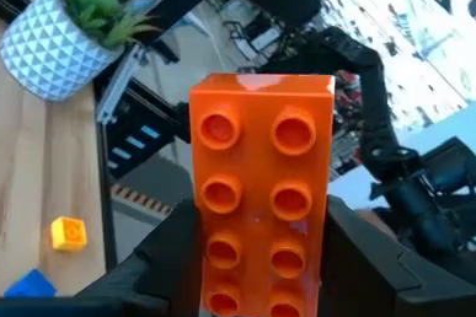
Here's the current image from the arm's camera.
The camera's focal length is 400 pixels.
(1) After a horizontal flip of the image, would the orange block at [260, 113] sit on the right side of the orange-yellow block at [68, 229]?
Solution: no
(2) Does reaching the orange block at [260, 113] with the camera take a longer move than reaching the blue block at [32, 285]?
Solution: no
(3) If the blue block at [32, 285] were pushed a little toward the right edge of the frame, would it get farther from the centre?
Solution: no
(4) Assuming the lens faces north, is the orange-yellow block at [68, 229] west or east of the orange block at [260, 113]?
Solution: west
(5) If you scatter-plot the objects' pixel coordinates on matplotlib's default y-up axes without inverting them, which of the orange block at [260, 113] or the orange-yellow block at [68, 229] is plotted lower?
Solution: the orange block
